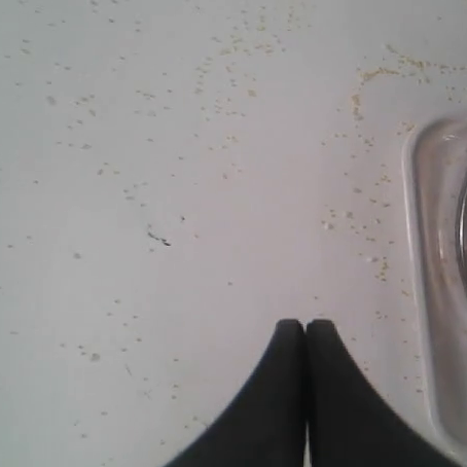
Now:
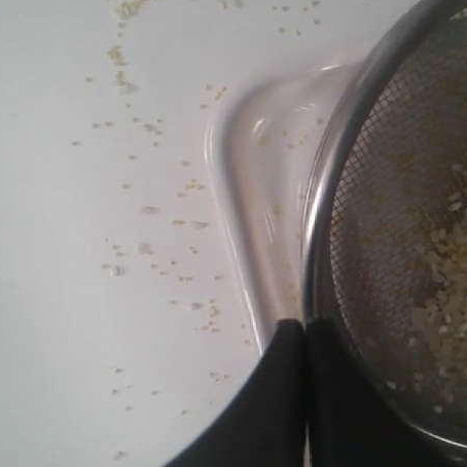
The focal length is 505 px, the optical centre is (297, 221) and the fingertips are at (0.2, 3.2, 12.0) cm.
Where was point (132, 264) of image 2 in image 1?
[339, 224]
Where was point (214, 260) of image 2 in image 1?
[390, 230]
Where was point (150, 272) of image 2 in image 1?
[349, 230]
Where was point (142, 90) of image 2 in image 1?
[366, 119]
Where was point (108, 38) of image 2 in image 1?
[353, 90]
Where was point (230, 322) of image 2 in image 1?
[394, 276]
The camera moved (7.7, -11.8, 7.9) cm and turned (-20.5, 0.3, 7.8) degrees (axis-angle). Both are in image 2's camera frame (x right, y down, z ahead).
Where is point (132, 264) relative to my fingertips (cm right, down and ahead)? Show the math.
In image 1: (339, 224)
Lens distortion: small
Without the rotation = (339, 224) rotated by (20.5, -0.3, -7.8) degrees = (326, 30)
Parallax in y = 30 - 264 = -234 px
Pixels from centre = 30 - 221 = -191 px
Depth = (focal length * move down - pixels from centre * move ahead) / parallax = (505 * (-11.8) - (-191) * 7.9) / (-234) = (-5959 - (-1508.9)) / (-234) = -4450.1 / (-234) = 19.0 cm
Right of the camera = (x - centre x) * depth / focal length = (132 - 297) * 19.0 / 505 = -6.2 cm
Down from the camera = (y - centre y) * depth / focal length = (264 - 221) * 19.0 / 505 = 1.6 cm
Offset = (right, down, depth) - fingertips = (-6.2, 1.6, 19.0) - (0.2, 3.2, 12.0) = (-6.4, -1.6, 7.0) cm
Between the fingers? no
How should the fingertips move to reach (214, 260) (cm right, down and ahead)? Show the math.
In image 1: (390, 230)
Lens distortion: small
Without the rotation = (390, 230) rotated by (20.5, -0.3, -7.8) degrees = (381, 29)
Parallax in y = 29 - 260 = -231 px
Pixels from centre = 29 - 221 = -192 px
Depth = (focal length * move down - pixels from centre * move ahead) / parallax = (505 * (-11.8) - (-192) * 7.9) / (-231) = (-5959 - (-1516.8)) / (-231) = -4442.2 / (-231) = 19.2 cm
Right of the camera = (x - centre x) * depth / focal length = (214 - 297) * 19.2 / 505 = -3.2 cm
Down from the camera = (y - centre y) * depth / focal length = (260 - 221) * 19.2 / 505 = 1.5 cm
Offset = (right, down, depth) - fingertips = (-3.2, 1.5, 19.2) - (0.2, 3.2, 12.0) = (-3.4, -1.7, 7.2) cm
Between the fingers? no
